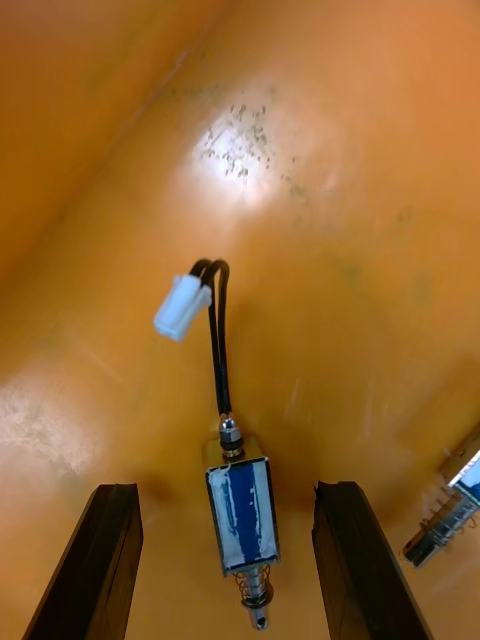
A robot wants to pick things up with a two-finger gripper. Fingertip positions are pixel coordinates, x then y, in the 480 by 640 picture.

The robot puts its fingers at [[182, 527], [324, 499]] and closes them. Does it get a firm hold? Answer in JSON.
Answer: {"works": true}

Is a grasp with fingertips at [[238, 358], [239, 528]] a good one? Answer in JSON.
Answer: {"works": false, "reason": "finger_hits_object"}

